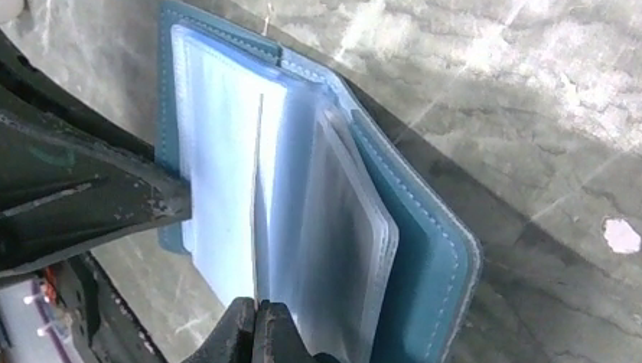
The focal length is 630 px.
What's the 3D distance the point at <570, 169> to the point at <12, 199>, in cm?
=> 18.7
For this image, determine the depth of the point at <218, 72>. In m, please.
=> 0.191
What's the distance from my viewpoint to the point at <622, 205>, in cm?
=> 12.1
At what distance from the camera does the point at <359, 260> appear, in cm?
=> 15.0
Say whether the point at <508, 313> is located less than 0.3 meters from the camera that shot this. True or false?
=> True
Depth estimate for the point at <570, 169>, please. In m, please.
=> 0.128
